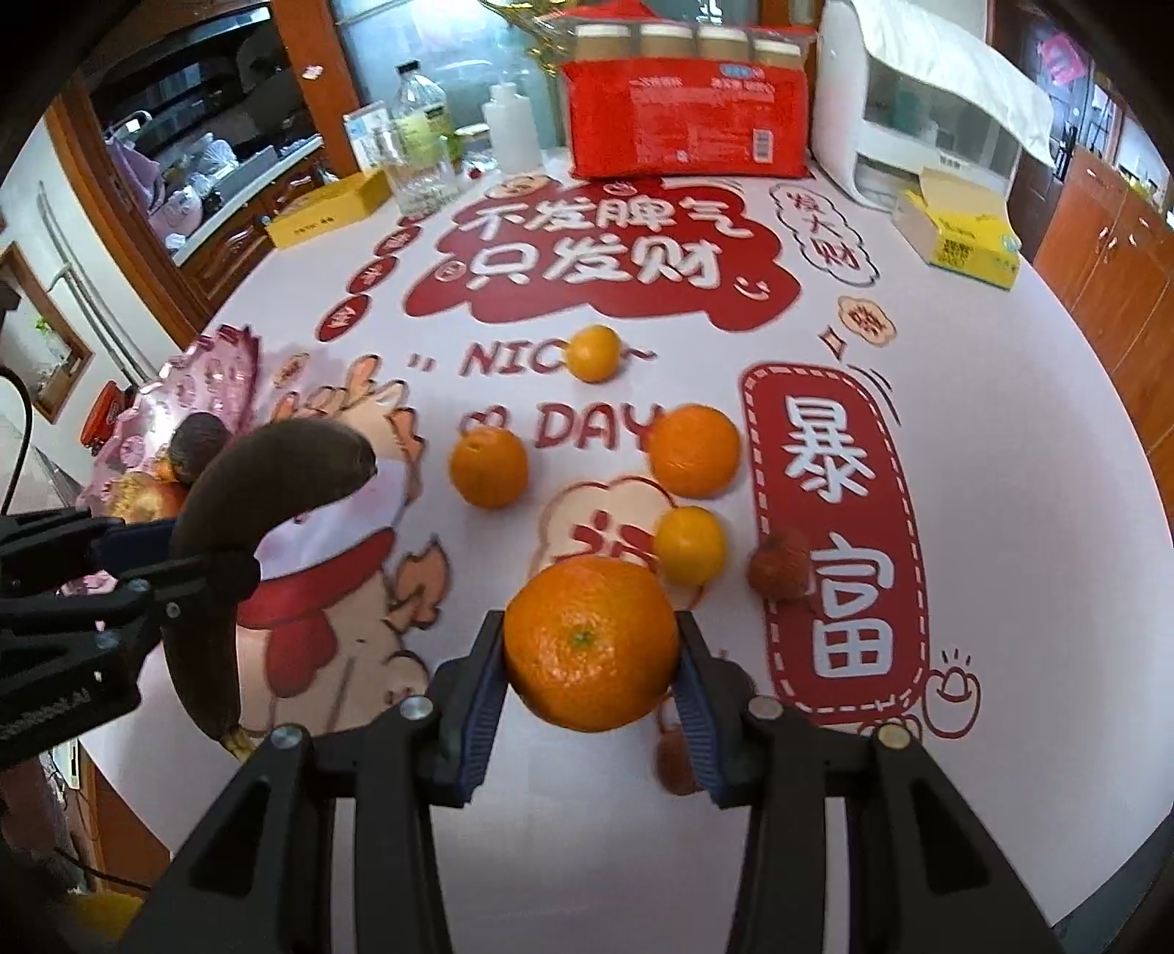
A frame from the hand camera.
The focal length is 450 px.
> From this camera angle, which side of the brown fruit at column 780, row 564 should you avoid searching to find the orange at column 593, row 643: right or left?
right
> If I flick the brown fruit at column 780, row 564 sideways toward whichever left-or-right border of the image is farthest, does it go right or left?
left
